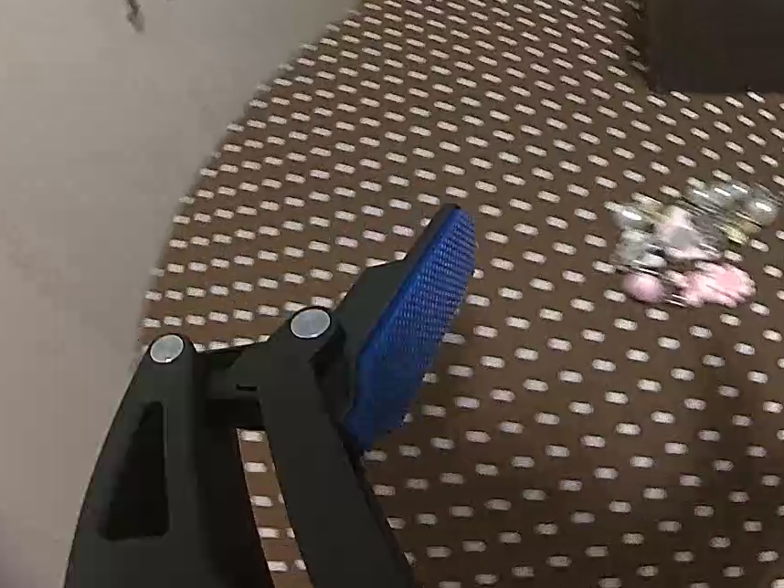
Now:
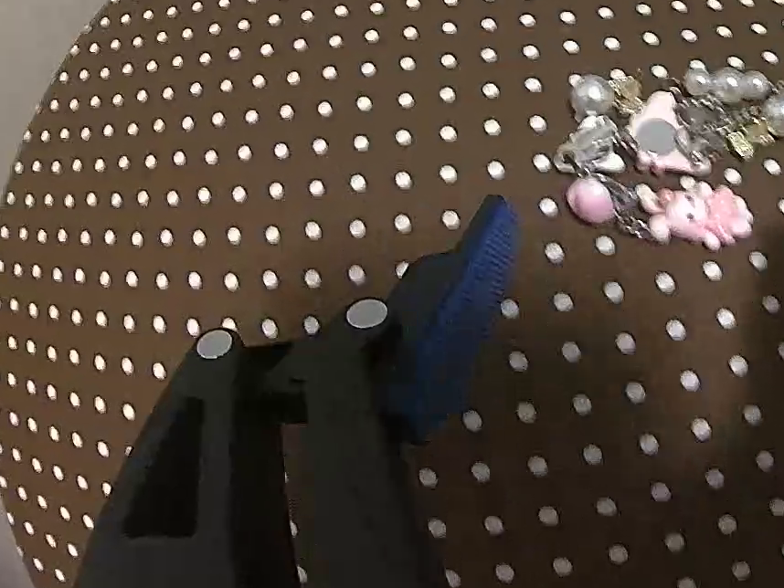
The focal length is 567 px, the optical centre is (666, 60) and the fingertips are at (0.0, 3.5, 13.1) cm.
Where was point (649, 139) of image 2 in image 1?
[673, 240]
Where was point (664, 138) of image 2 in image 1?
[683, 238]
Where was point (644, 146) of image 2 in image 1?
[670, 245]
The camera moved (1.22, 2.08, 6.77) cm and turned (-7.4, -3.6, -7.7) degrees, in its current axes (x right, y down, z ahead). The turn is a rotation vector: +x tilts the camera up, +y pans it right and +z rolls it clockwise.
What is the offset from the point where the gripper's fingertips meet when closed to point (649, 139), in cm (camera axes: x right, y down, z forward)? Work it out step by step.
In image 1: (673, 240)
Lens distortion: small
Without the rotation = (673, 240) rotated by (7.4, 3.6, 7.7) degrees = (689, 164)
Shift in x = 689 − 649 = 40 px
Pixels from centre = 689 − 666 = 23 px
Depth = (focal length × move right − pixels from centre × move ahead) / shift = (567 × 1.22 − 23 × 6.77) / 40 = (691.74 − 155.71) / 40 = 536.03 / 40 = 13.4 cm
Right of the camera = (x − centre x) × depth / focal length = (649 − 666) × 13.4 / 567 = -0.4 cm
Down from the camera = (y − centre y) × depth / focal length = (139 − 60) × 13.4 / 567 = 1.9 cm
From the fingertips = (right, down, depth) − fingertips = (-0.4, 1.9, 13.4) − (0.0, 3.5, 13.1) = (-0.4, -1.6, 0.3) cm
Between the fingers? maybe
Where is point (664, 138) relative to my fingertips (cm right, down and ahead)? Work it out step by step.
In image 1: (683, 238)
Lens distortion: small
Without the rotation = (683, 238) rotated by (7.4, 3.6, 7.7) degrees = (699, 164)
Shift in x = 699 − 664 = 35 px
Pixels from centre = 699 − 666 = 33 px
Depth = (focal length × move right − pixels from centre × move ahead) / shift = (567 × 1.22 − 33 × 6.77) / 35 = (691.74 − 223.41) / 35 = 468.33 / 35 = 13.4 cm
Right of the camera = (x − centre x) × depth / focal length = (664 − 666) × 13.4 / 567 = 0.0 cm
Down from the camera = (y − centre y) × depth / focal length = (138 − 60) × 13.4 / 567 = 1.8 cm
From the fingertips = (right, down, depth) − fingertips = (0.0, 1.8, 13.4) − (0.0, 3.5, 13.1) = (0.0, -1.7, 0.3) cm
Between the fingers? maybe
